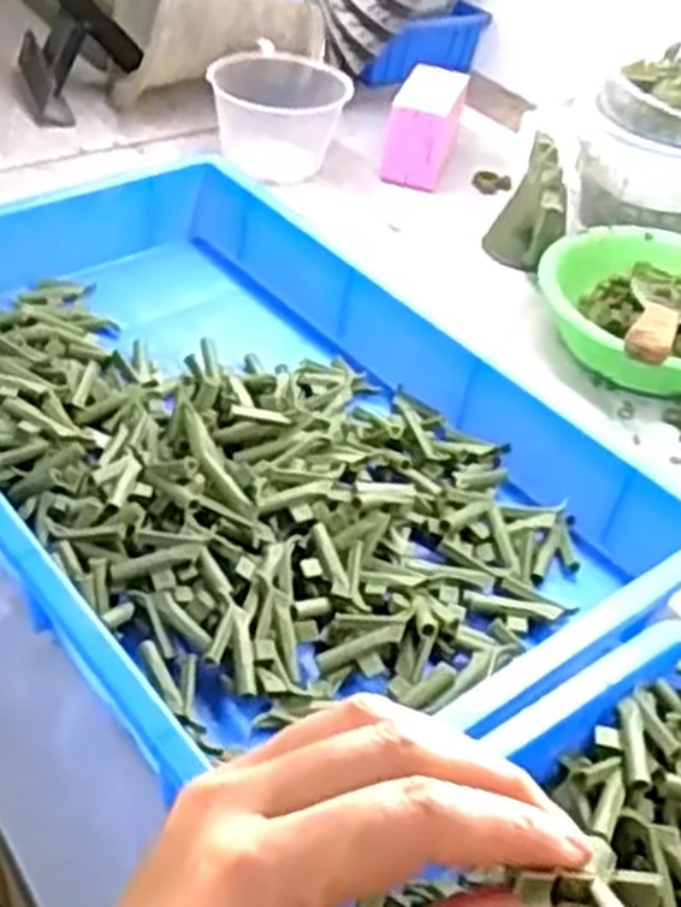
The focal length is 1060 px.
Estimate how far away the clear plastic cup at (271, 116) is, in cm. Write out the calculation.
Edges: (211, 88), (354, 88)
Physical size ~ 14.7 cm
Apparent size = 354 - 211 = 143 px
Depth = focal length * physical size / apparent size = 1060 * 14.7 / 143 = 109.0 cm
